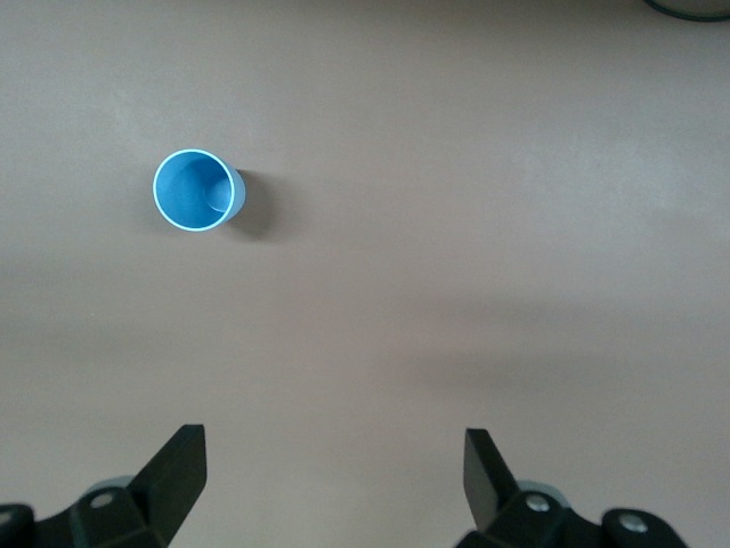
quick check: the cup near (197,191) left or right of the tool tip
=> left
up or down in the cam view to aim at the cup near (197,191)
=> up
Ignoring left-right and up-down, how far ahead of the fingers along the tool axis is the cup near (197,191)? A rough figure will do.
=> approx. 371 mm
